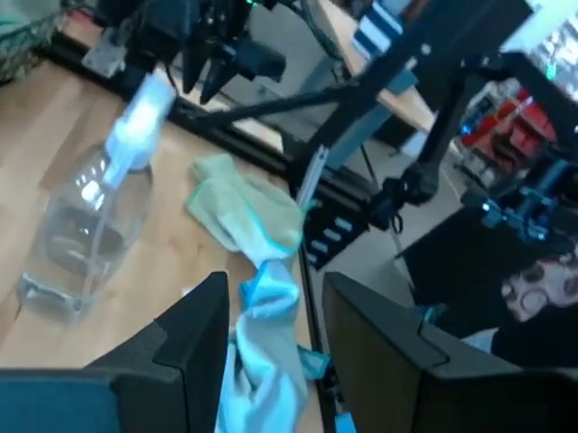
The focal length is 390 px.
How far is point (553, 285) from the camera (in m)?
2.006
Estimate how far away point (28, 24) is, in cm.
50.6
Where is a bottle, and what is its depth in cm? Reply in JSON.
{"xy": [98, 206], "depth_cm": 28.5}
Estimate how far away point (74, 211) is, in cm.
28.9
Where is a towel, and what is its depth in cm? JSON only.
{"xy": [247, 212], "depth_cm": 56.8}
